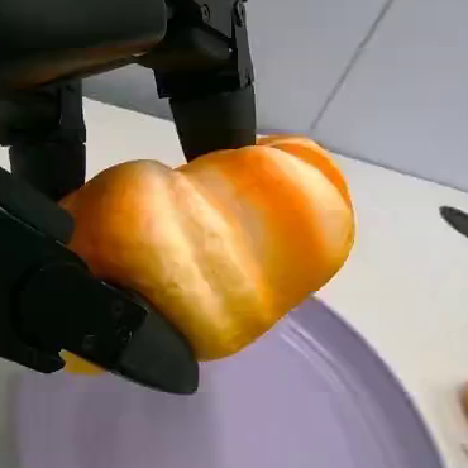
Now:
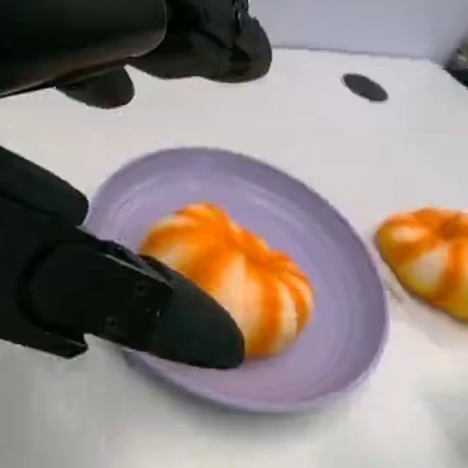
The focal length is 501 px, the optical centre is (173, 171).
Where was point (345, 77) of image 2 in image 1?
[444, 210]
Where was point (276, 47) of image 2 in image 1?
[370, 162]
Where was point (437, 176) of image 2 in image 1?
out of view
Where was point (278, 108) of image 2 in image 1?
[362, 220]
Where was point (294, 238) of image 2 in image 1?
[356, 361]
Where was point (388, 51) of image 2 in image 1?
out of view
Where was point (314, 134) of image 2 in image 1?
[399, 257]
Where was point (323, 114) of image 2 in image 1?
[412, 239]
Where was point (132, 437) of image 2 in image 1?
out of view
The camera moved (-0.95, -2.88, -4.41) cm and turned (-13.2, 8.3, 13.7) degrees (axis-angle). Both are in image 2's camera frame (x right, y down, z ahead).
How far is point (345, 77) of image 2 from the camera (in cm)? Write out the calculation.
Same point in image 1: (444, 210)
Lens distortion: small
Without the rotation = (444, 210) rotated by (13.2, -8.3, -13.7) degrees = (350, 41)
Disparity in y = 41 - 77 = -36 px
Pixels from centre = 41 - 171 = -130 px
Depth = (focal length * move down - pixels from centre * move ahead) / disparity = (501 * (-2.88) - (-130) * (-4.41)) / (-36) = (-1442.88 - 573.3) / (-36) = -2016.18 / (-36) = 56.0 cm
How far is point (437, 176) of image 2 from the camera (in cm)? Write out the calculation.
Same point in image 1: out of view, so can't triangulate
Depth: about 46.4 cm
